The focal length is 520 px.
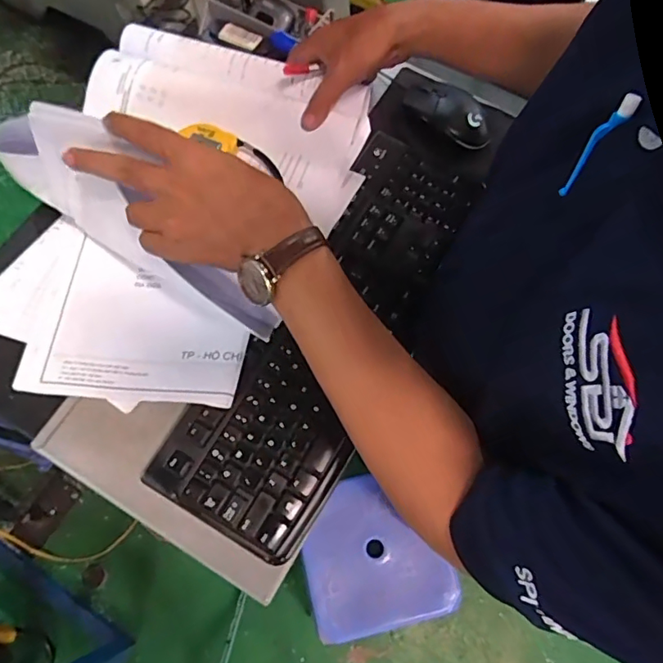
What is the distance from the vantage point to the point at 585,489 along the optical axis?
24.4 centimetres

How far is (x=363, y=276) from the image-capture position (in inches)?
20.73

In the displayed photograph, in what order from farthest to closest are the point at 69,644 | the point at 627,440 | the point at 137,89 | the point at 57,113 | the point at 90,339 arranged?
the point at 69,644 > the point at 137,89 > the point at 90,339 > the point at 57,113 > the point at 627,440

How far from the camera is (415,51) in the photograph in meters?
0.508

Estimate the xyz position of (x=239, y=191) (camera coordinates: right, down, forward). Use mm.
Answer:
(-64, -97, 361)

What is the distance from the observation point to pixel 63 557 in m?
1.422

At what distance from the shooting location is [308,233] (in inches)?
14.53

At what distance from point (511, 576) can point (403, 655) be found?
130.8 cm

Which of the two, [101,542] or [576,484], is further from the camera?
[101,542]

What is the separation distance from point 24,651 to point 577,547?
1616 mm

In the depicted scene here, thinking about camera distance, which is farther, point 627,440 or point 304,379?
point 304,379

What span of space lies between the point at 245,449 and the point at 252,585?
11.4 cm

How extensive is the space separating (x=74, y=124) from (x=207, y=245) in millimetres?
161

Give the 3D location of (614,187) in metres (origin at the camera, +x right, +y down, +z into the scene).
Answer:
(0.129, -0.066, 0.237)

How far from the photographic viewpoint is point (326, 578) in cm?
91.2

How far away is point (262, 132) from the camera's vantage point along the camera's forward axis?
563 mm

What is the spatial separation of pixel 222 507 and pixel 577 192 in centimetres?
36.2

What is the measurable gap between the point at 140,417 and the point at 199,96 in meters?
0.354

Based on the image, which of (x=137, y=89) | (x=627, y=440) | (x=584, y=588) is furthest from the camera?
(x=137, y=89)

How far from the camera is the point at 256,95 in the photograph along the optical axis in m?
0.575

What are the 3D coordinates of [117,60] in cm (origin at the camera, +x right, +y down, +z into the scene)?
(-23.8, -30.2, 57.8)

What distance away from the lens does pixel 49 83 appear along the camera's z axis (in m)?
2.098

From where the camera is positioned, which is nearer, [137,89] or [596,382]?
[596,382]
